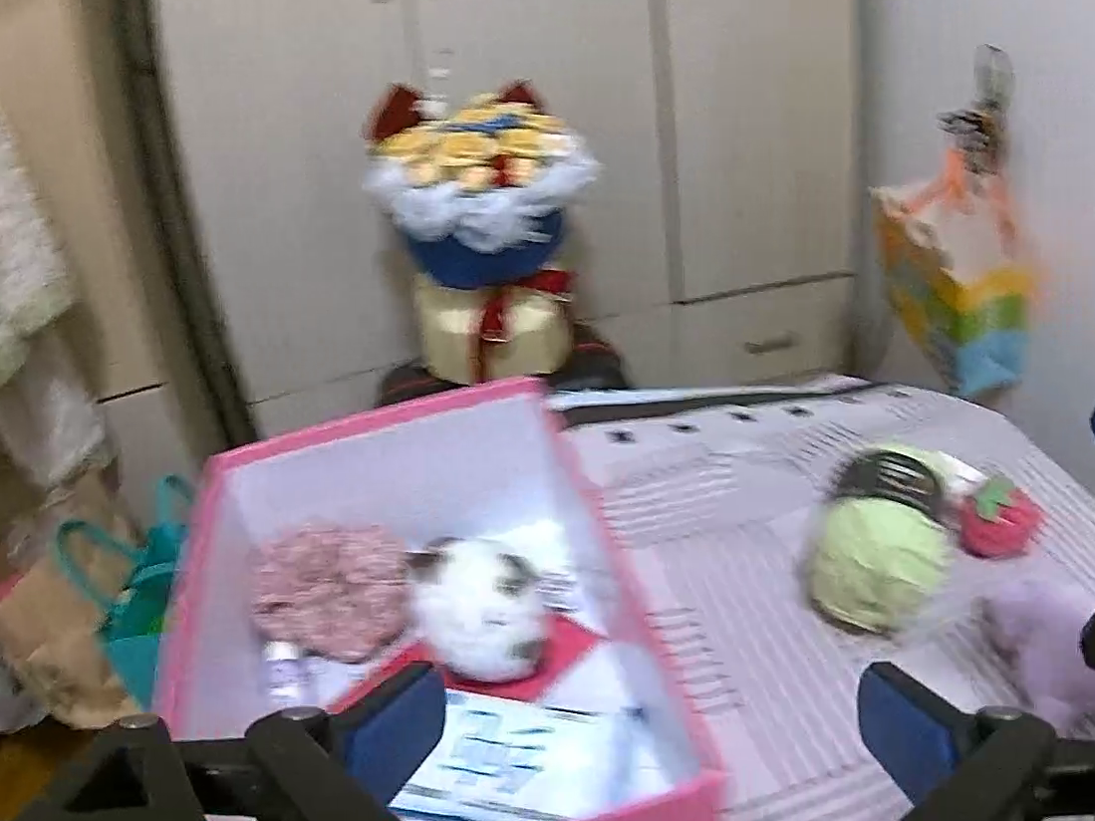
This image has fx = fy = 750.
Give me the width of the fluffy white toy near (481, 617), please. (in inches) 2.8
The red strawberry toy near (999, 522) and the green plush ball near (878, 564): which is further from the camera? red strawberry toy
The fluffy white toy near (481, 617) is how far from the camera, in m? 0.351
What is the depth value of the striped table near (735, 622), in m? 0.427
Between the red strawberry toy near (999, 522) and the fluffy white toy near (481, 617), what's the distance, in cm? 32.5
